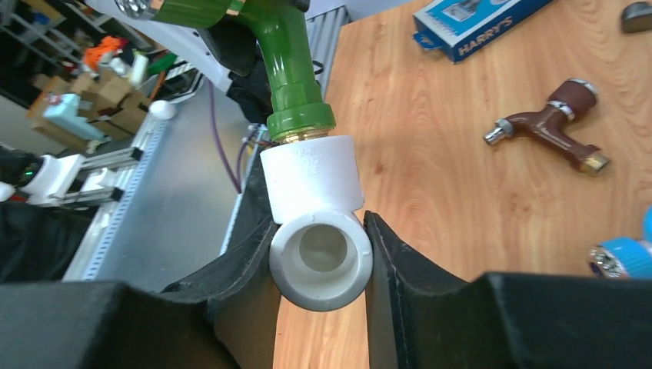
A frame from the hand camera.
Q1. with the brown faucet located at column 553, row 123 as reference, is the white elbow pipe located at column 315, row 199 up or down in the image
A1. down

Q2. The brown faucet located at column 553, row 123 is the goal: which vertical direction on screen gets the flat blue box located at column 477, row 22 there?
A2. down

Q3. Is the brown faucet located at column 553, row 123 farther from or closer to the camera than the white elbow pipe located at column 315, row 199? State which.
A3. farther

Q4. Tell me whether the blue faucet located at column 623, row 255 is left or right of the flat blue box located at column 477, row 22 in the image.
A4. right

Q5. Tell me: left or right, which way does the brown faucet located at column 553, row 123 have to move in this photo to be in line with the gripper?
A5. left

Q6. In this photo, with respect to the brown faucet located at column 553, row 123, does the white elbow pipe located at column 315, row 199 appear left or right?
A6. left

